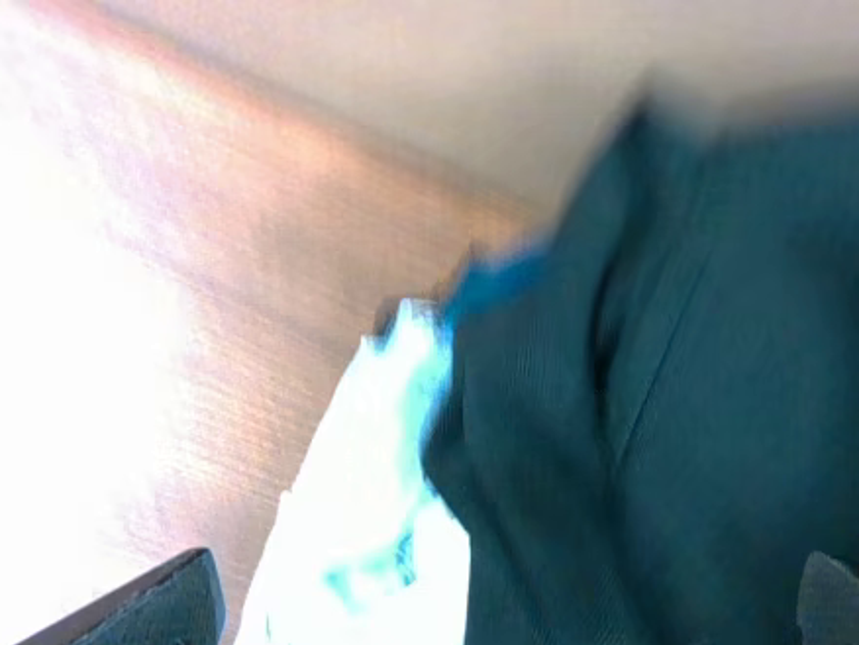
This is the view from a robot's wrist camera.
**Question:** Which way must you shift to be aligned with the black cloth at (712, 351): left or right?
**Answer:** Right, no doubt.

